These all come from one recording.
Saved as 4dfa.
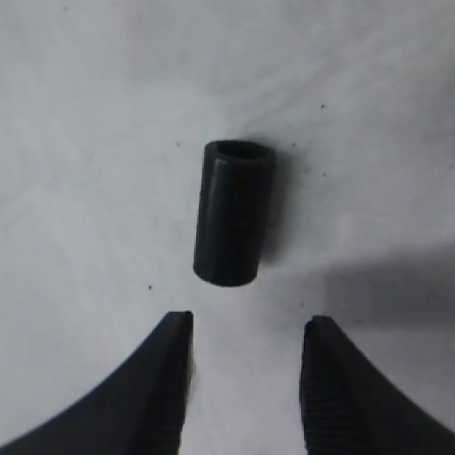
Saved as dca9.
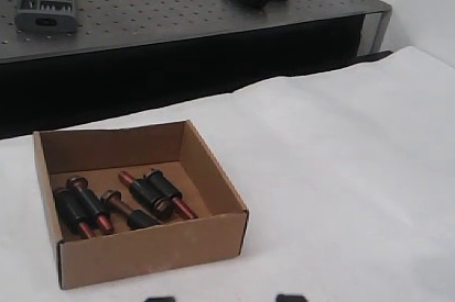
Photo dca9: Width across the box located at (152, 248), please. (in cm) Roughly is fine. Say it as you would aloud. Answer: fifteen centimetres
